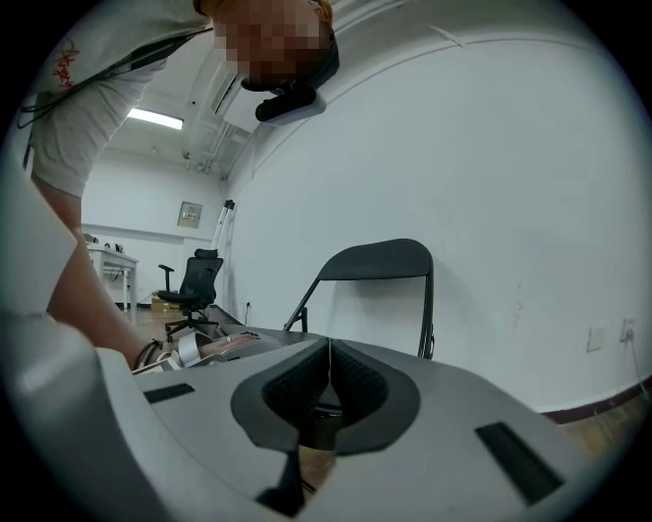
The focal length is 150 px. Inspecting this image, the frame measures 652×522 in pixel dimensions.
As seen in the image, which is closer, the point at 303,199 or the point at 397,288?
the point at 397,288

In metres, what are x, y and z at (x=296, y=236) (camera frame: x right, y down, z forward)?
(-0.229, -0.177, 1.108)

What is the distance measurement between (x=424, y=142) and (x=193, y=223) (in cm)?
424.1

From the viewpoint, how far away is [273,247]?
1.33 metres

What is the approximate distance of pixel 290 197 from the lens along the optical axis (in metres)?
1.23

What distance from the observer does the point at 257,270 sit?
5.009 ft

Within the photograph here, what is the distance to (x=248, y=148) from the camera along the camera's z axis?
2.49m

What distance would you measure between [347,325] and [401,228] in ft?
1.76

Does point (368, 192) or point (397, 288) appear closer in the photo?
point (397, 288)

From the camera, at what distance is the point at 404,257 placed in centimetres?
42.8

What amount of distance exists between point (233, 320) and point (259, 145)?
2.85 meters

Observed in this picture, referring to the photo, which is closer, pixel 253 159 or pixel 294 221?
pixel 294 221

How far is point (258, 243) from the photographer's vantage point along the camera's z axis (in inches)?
62.06

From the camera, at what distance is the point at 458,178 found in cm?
46.5

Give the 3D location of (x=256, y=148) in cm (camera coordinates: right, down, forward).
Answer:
(-123.4, -192.0, 215.3)

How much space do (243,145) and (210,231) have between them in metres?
2.10

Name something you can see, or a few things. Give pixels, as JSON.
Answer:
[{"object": "desk", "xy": [107, 257]}]

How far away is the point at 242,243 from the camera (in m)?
1.94
